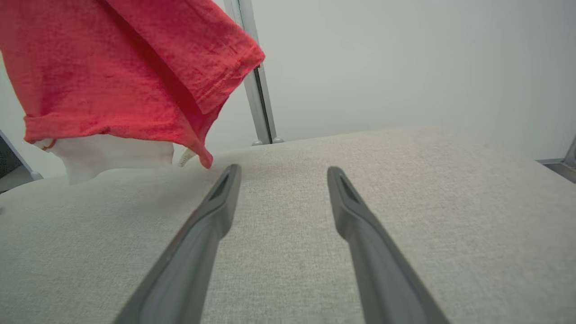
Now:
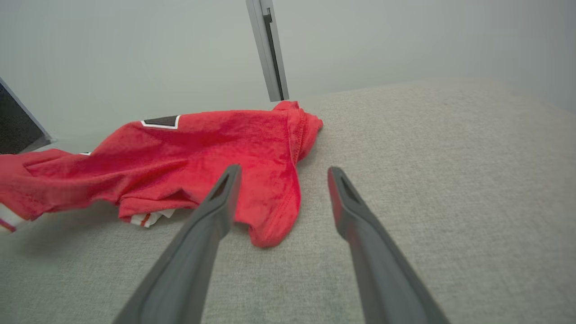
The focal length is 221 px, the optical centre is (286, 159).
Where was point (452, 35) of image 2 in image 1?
[428, 81]
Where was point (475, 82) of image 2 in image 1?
[450, 131]
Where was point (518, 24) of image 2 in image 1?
[488, 71]
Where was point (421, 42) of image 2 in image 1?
[400, 87]
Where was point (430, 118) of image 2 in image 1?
[407, 172]
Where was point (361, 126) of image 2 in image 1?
hidden
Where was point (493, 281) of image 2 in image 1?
out of view
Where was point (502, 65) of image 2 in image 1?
[476, 106]
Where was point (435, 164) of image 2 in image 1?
[411, 225]
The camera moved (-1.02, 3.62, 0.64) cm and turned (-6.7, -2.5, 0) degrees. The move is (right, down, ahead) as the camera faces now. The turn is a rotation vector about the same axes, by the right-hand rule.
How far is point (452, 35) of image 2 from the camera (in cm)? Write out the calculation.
Same point in image 1: (428, 81)
Lens distortion: too large to triangulate
Estimated depth ≈ 56.1 cm
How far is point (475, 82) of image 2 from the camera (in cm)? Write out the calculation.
Same point in image 1: (450, 131)
Lens distortion: too large to triangulate
Estimated depth ≈ 35.1 cm
